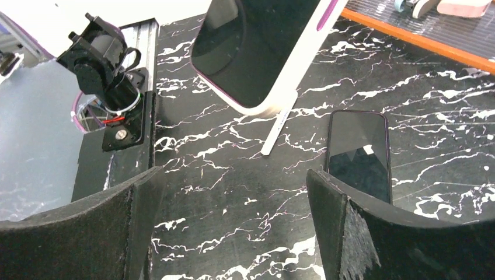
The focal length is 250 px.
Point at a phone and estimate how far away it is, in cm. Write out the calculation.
Position in the image: (358, 151)
Endpoints: (327, 156), (389, 156)
Apparent span = 389 - 327 = 62 px
Physical span: about 7.5 cm
Depth = focal length * physical span / apparent span = 250 * 7.5 / 62 = 30.2 cm
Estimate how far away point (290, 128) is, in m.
0.375
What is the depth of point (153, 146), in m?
0.408
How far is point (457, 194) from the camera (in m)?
0.283
